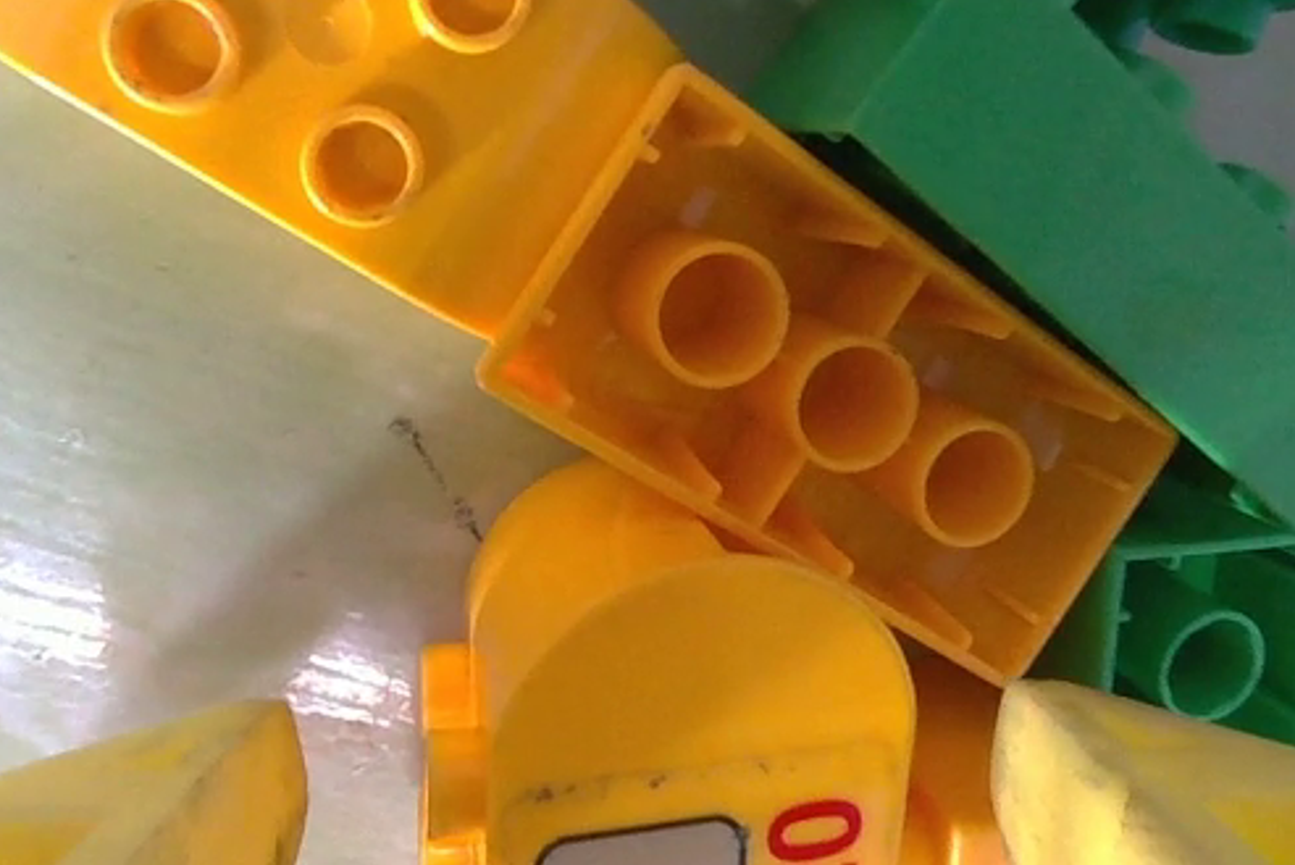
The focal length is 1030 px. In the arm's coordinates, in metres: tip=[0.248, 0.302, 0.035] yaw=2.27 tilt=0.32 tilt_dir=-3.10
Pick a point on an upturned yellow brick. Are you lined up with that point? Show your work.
Upturned yellow brick: at (836, 406)
Going straight down, the gripper lands at: (649, 742)
Offset right in the image: about 0.021 m
Offset up in the image: about 0.028 m
Image right, in the arm's axes = (cos(yaw), sin(yaw)) = (cos(2.27), sin(2.27)) = (-0.644, 0.765)
Image up, in the arm's axes = (-sin(yaw), cos(yaw)) = (-0.765, -0.644)
Move = offset right * image right + offset up * image up = 0.021 * (-0.644, 0.765) + 0.028 * (-0.765, -0.644) = (-0.035, -0.002) m
Goal = tip + move = (0.248, 0.302) + (-0.035, -0.002) = (0.213, 0.300) m
Length of the move = sqrt((-0.035)^2 + (-0.002)^2) = 0.035 m
Lined up (within 0.02 m)? 0.035 >= 0.02, so no
